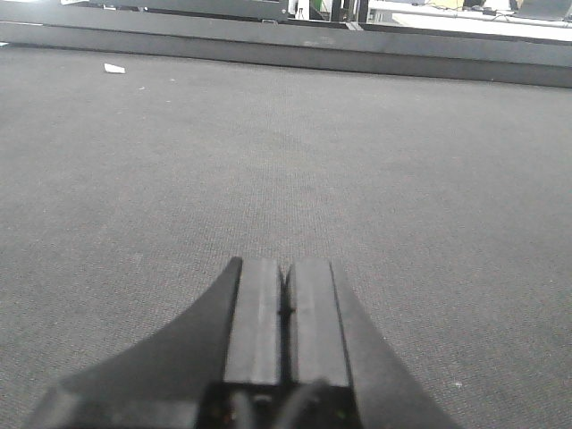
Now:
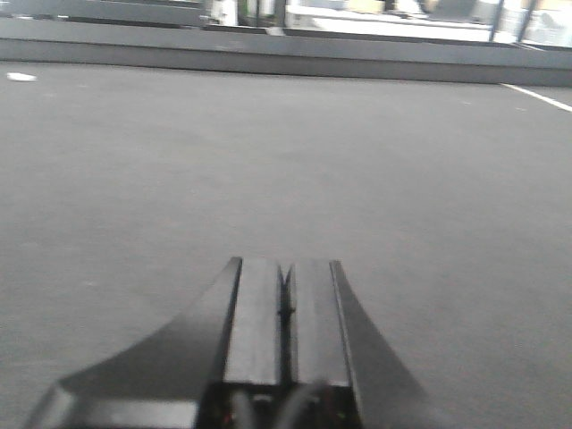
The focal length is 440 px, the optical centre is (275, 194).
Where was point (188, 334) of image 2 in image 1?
on the gripper
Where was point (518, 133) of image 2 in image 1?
out of view
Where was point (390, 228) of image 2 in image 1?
[538, 261]
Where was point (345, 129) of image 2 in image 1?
[455, 137]
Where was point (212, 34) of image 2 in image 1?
[298, 28]
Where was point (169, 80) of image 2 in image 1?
[258, 77]
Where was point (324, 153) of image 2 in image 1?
[439, 164]
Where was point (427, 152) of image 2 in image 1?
[556, 168]
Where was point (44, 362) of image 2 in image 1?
hidden
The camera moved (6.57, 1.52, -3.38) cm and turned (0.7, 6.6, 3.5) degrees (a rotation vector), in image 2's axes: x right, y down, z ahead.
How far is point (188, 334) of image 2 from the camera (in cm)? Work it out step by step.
Match in image 1: it moves with the camera, so can't triangulate
Depth by eye ≈ 8.2 cm
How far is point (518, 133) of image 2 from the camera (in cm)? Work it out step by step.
Match in image 1: out of view, so can't triangulate
Depth by eye ≈ 72.9 cm
